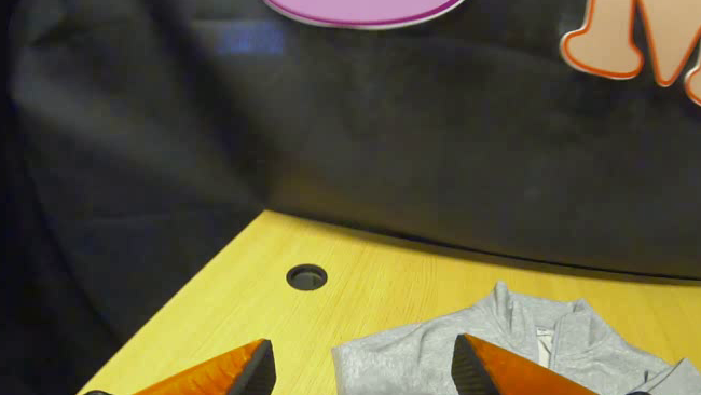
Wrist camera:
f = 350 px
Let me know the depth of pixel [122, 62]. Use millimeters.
322 mm, roughly.
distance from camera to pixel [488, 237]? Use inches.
It's about 17.2 in away.
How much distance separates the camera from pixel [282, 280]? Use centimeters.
Roughly 41.2 cm from the viewpoint.
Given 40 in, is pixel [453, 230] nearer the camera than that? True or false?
true
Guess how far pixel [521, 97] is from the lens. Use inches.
It's 12.5 in away.
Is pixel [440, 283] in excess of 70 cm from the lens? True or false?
false
